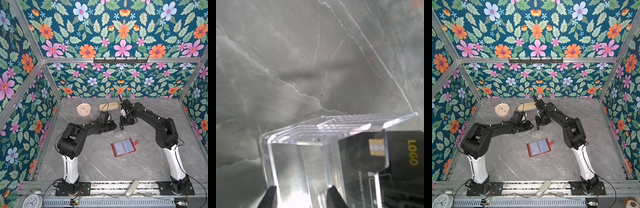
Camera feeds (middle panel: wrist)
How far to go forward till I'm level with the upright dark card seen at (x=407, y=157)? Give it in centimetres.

Around 0.6 centimetres

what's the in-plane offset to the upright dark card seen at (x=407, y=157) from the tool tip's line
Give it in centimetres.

Right by 6.6 centimetres; up by 2.3 centimetres

